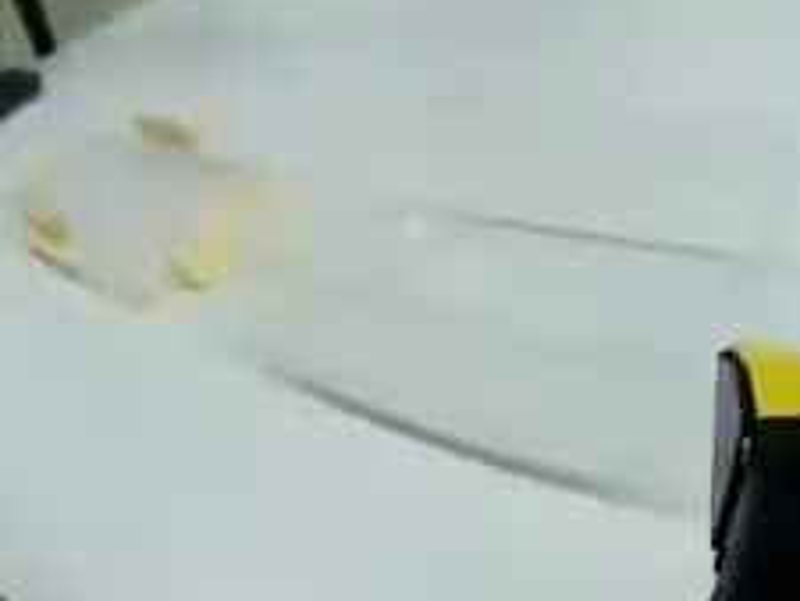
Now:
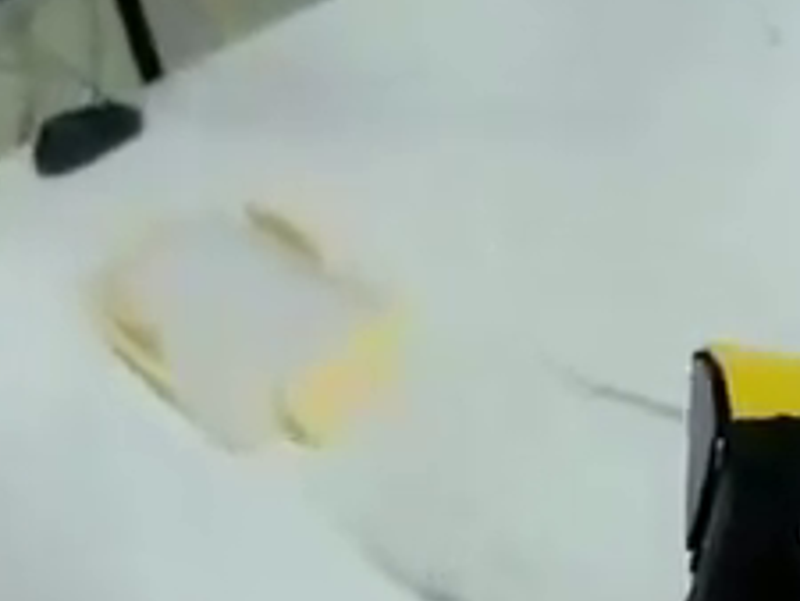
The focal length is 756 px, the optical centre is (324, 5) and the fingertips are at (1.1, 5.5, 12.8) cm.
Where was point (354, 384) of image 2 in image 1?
[243, 242]
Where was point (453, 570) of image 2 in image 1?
[336, 370]
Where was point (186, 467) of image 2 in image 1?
[93, 327]
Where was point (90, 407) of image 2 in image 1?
[6, 295]
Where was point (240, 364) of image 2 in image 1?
[139, 241]
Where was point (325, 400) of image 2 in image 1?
[215, 255]
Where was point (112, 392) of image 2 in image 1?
[25, 281]
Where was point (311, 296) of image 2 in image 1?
[201, 182]
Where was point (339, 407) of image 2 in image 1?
[229, 259]
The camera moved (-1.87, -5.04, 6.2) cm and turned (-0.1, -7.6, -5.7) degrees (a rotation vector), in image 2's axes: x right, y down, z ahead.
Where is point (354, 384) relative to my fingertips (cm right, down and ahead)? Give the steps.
In image 1: (243, 242)
Lens distortion: too large to triangulate
Depth by eye ~ 29.2 cm
Right of the camera ~ 1.2 cm
Down from the camera ~ 16.1 cm
Offset = (right, down, depth) - fingertips = (1.2, 16.1, 29.2) - (1.1, 5.5, 12.8) = (0.1, 10.6, 16.4) cm
Between the fingers? no
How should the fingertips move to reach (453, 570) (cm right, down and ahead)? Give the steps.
In image 1: (336, 370)
Lens distortion: too large to triangulate
Depth by eye ~ 19.3 cm
Right of the camera ~ 4.2 cm
Down from the camera ~ 18.4 cm
Offset = (right, down, depth) - fingertips = (4.2, 18.4, 19.3) - (1.1, 5.5, 12.8) = (3.1, 12.9, 6.5) cm
Between the fingers? no
